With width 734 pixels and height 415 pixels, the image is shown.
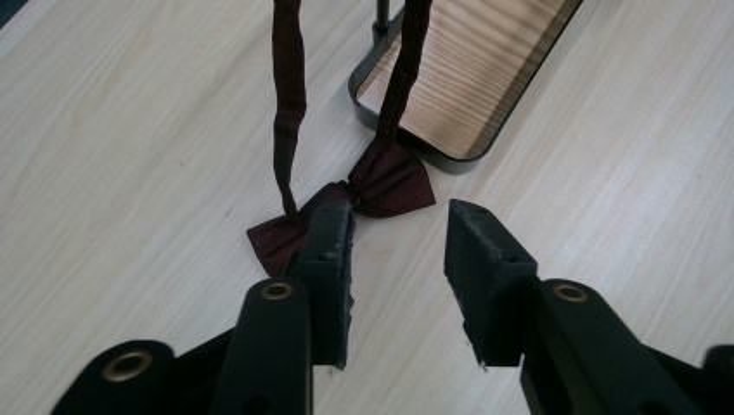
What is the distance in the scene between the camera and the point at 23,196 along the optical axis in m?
0.272

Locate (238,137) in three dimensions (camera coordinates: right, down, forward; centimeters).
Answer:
(-9.2, -5.0, 27.0)

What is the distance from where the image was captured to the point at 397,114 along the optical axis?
192mm

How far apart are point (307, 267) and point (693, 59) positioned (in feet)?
1.064

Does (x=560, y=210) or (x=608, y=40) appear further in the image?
(x=608, y=40)

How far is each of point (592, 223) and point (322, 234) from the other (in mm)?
219

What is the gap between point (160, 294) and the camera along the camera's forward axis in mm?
249

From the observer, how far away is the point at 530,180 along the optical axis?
0.249 meters

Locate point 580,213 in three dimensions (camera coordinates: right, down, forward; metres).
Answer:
(0.140, 0.004, 0.242)

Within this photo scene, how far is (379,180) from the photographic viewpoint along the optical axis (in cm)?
24.1

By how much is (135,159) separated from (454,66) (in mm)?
238

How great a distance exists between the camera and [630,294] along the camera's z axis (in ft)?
0.752

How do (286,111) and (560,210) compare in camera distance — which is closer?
(286,111)

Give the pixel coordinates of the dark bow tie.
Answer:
(392, 184)

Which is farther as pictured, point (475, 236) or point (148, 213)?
point (148, 213)

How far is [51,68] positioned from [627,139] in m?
0.433

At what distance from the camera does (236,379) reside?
0.051 metres

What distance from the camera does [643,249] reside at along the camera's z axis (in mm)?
234
